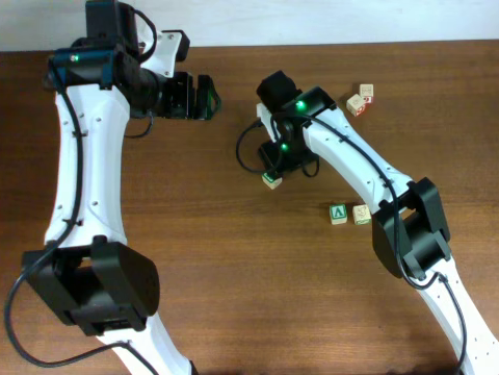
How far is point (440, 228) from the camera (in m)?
0.636
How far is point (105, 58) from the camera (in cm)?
52.0
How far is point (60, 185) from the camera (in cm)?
47.3
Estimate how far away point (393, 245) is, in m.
0.603
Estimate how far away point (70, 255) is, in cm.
47.8
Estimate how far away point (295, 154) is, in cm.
83.3
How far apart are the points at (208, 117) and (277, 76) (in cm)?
14.0
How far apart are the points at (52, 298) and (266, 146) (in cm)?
46.7
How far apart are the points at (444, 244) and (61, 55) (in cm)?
52.0
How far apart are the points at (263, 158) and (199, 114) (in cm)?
19.5
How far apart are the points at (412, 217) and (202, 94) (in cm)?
35.4
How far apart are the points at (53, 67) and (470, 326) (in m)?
0.620
